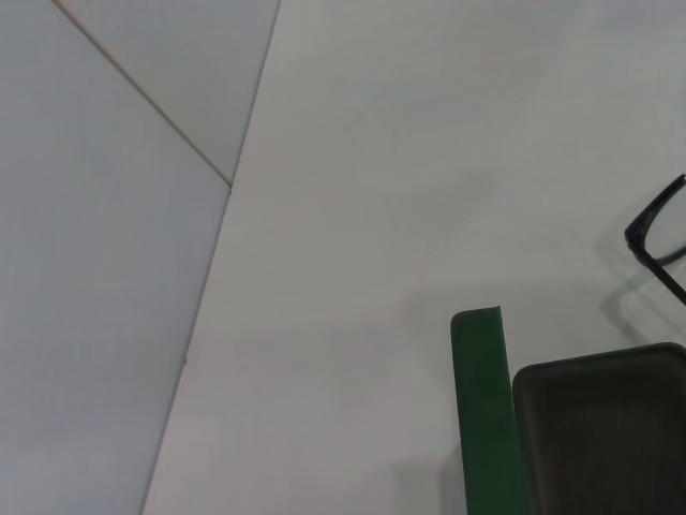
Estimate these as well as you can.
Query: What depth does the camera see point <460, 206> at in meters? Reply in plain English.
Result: Maybe 0.385 m.
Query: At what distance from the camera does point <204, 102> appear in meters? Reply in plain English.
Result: Point <204, 102> sits about 0.465 m away.
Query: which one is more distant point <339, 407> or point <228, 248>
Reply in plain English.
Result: Point <228, 248>, I'd say.
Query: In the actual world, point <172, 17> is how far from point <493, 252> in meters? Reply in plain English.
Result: About 0.267 m apart.
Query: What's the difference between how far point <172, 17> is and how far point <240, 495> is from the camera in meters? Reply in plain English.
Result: By about 0.093 m.
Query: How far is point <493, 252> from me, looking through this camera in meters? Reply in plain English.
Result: Roughly 0.358 m.
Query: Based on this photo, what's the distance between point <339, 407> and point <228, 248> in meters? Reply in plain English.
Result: Just about 0.156 m.
